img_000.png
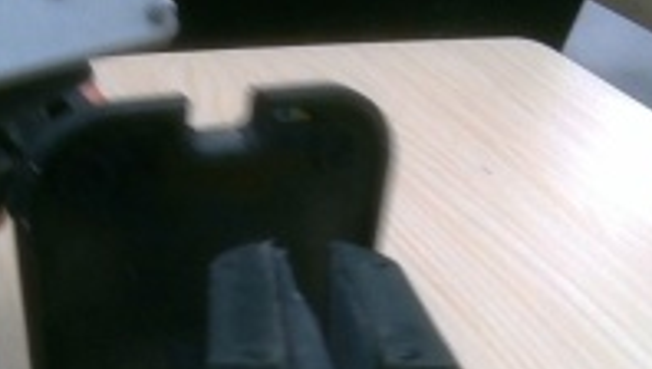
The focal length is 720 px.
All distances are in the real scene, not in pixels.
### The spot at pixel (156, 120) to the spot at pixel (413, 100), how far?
41.6 cm.

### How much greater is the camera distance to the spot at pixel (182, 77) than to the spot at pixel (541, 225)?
6.5 cm.

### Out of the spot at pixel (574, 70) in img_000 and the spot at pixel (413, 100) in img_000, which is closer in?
The spot at pixel (413, 100) in img_000.

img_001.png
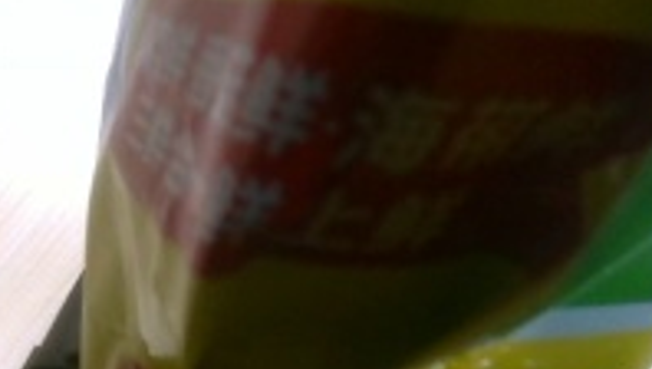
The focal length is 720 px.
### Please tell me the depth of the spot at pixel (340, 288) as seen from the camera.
5.6 cm.

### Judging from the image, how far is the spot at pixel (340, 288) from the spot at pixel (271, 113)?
1.5 cm.

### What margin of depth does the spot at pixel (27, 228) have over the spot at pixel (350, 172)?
33.5 cm.

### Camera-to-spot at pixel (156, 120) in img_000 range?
11.7 cm.

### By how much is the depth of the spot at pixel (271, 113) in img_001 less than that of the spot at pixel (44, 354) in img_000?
7.6 cm.

